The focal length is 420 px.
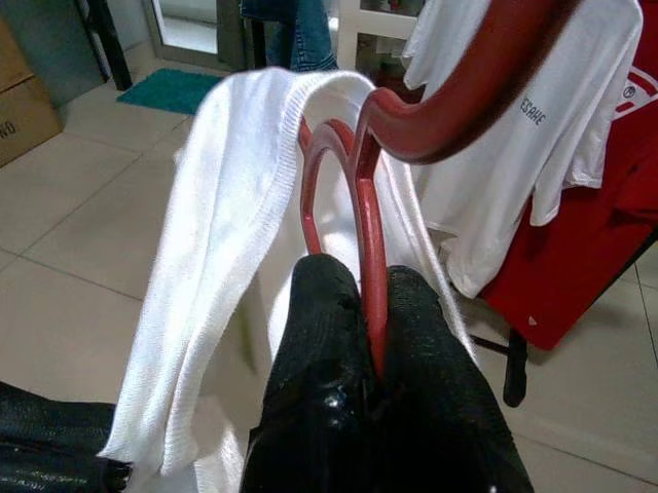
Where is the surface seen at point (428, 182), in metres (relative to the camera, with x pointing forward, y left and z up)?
(0.789, -0.193, 0.116)

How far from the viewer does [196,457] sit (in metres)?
0.127

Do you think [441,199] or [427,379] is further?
[441,199]

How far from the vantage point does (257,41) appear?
0.723 m

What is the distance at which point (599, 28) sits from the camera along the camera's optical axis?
47.5 cm

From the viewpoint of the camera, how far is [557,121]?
1.789 feet

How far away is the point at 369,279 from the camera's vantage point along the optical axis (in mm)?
76

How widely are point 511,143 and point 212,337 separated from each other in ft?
1.995

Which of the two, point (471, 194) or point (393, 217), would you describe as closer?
point (393, 217)

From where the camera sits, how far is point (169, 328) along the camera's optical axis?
0.118 meters

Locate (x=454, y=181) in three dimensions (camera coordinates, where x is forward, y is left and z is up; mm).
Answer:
(745, -230, 112)

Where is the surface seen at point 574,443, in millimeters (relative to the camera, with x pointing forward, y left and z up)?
(837, -502, -405)

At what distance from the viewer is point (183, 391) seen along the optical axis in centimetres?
11.5

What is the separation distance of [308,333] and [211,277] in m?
0.060

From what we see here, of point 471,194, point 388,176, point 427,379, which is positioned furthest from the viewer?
point 471,194

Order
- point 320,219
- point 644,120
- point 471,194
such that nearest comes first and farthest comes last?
1. point 320,219
2. point 644,120
3. point 471,194

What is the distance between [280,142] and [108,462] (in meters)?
0.099

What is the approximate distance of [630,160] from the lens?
54.5cm

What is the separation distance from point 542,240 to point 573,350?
418mm

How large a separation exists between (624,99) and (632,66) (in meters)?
0.039

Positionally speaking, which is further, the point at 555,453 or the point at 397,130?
the point at 555,453

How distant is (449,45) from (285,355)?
29.03 inches

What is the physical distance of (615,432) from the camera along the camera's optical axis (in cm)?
85.0
